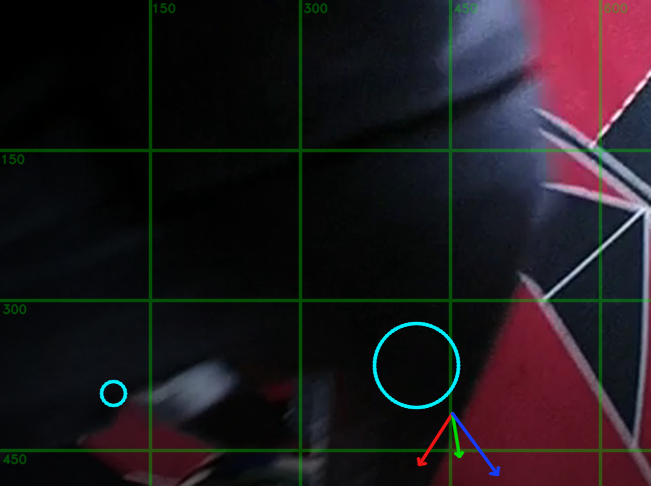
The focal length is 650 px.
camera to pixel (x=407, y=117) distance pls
Maybe 1.2 in.
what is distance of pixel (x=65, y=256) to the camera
It's 1.2 in away.
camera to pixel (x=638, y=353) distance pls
Pixel (x=638, y=353) sits about 5.7 in away.
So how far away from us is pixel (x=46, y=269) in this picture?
Depth: 1.2 in.
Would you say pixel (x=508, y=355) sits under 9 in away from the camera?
Yep.
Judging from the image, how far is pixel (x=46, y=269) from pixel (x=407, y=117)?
Roughly 0.8 in in a straight line.
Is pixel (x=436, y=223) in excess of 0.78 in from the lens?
Yep.
